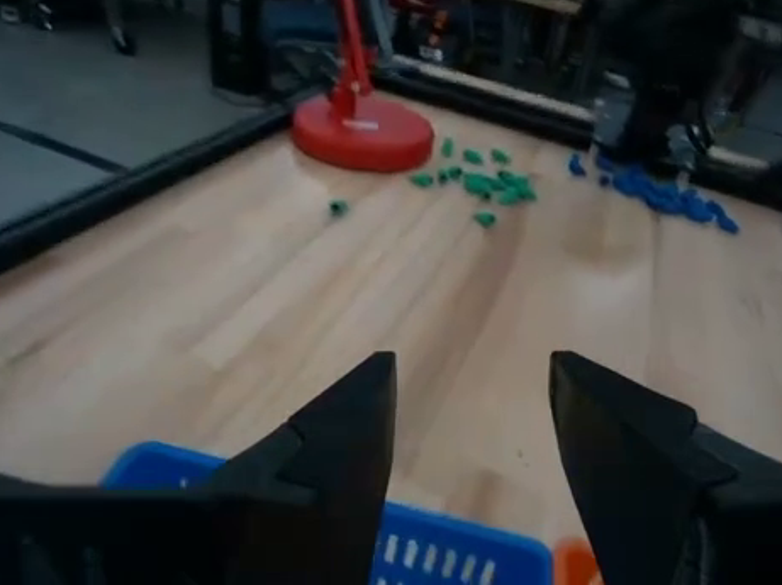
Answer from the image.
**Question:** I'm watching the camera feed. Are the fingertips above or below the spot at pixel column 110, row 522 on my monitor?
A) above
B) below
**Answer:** A

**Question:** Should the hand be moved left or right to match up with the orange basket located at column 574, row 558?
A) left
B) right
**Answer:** B

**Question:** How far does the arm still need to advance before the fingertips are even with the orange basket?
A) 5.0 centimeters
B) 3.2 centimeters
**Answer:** A

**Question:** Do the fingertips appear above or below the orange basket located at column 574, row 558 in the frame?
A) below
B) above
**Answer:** B

